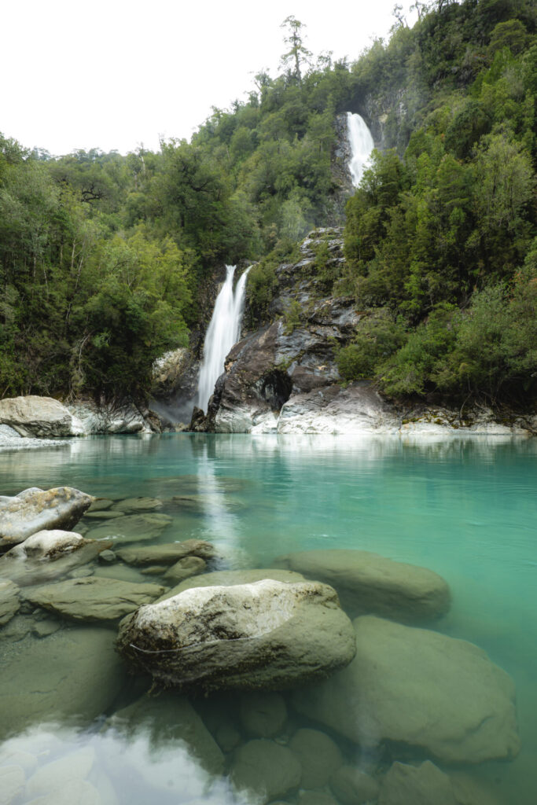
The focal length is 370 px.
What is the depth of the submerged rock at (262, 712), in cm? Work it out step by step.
Edge pixels: (238, 715), (287, 715)
True size: about 17.1 cm
Size in the image = 287 - 238 = 49 px
Depth = focal length * true size / size in the image = 370 * 17.1 / 49 = 129.1 cm
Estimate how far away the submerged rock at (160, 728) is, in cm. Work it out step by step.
Edge pixels: (114, 712), (223, 772)
True size: about 40.5 cm
Size in the image = sqrt((223 - 114)^2 + (772 - 712)^2) = 124 px
Depth = focal length * true size / size in the image = 370 * 40.5 / 124 = 120.8 cm
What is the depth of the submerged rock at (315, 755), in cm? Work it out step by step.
Edge pixels: (313, 728), (313, 789)
True size: about 18.1 cm
Size in the image = 789 - 728 = 61 px
Depth = focal length * true size / size in the image = 370 * 18.1 / 61 = 109.8 cm
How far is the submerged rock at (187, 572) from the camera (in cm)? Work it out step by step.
Edge pixels: (162, 578), (205, 560)
True size: about 30.4 cm
Size in the image = sqrt((205 - 162)^2 + (578 - 560)^2) = 47 px
Depth = focal length * true size / size in the image = 370 * 30.4 / 47 = 239.3 cm
